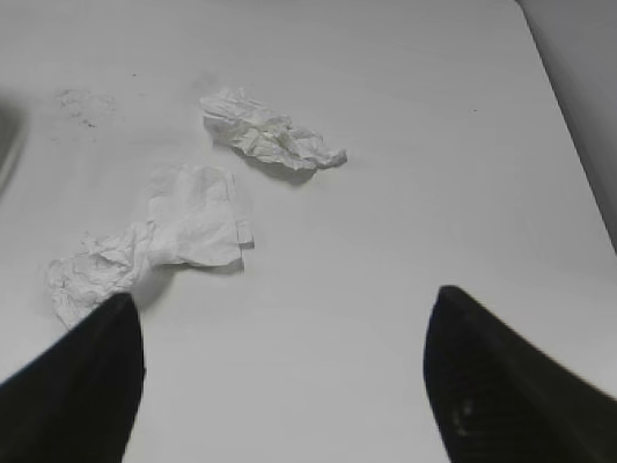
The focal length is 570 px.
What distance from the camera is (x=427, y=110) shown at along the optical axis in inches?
19.46

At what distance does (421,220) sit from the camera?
41.7 centimetres

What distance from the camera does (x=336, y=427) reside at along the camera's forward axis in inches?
12.52

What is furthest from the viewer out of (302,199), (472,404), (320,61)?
(320,61)

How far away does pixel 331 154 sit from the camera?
0.435 m

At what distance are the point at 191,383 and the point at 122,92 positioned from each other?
0.256 meters

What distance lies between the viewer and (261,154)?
426 millimetres

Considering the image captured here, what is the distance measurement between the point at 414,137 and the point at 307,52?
13.7 cm

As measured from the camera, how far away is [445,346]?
0.110 meters

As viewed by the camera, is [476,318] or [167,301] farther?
[167,301]

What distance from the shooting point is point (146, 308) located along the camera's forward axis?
344 millimetres

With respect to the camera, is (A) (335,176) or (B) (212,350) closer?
(B) (212,350)

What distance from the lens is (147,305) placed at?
0.345 m

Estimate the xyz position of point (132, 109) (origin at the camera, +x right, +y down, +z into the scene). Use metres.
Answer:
(-0.140, -0.097, 0.447)

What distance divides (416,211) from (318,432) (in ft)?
0.589

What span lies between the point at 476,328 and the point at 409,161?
1.187 ft

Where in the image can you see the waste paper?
[190, 229]

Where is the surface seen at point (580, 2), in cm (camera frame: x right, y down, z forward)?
(27.1, -22.9, 57.4)
